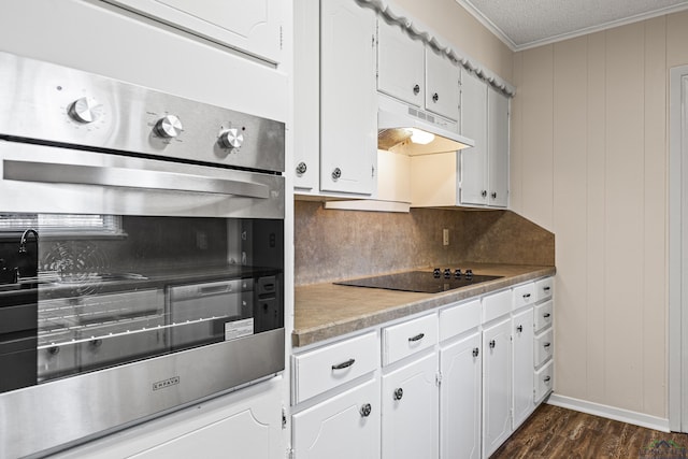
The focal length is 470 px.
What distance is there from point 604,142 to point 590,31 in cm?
76

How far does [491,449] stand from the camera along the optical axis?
7.92 ft

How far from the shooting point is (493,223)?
11.8ft

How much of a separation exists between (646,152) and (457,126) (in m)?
1.29

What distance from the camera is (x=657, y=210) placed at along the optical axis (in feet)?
9.63

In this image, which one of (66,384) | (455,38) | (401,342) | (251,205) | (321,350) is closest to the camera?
(66,384)

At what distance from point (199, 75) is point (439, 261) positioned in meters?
2.61

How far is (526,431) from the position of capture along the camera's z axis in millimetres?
2852

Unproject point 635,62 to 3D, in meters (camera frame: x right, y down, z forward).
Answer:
(1.88, -1.08, 3.01)

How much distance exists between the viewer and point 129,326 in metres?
0.94

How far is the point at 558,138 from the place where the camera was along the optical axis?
330 centimetres

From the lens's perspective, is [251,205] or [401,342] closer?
[251,205]

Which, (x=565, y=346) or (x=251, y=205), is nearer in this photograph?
(x=251, y=205)

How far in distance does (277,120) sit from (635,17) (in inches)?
114

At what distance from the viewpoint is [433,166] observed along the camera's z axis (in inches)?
112

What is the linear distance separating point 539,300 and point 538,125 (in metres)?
1.27

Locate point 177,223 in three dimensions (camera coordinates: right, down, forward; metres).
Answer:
(-0.36, -0.01, 1.02)

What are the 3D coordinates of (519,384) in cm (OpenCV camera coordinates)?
(104, 92, 276)

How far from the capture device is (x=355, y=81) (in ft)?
6.45

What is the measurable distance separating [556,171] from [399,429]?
2.35 m

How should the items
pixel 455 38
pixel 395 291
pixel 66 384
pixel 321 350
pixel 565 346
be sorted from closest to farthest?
1. pixel 66 384
2. pixel 321 350
3. pixel 395 291
4. pixel 455 38
5. pixel 565 346

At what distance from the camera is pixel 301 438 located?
4.30 feet

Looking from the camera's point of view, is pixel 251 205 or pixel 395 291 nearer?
pixel 251 205
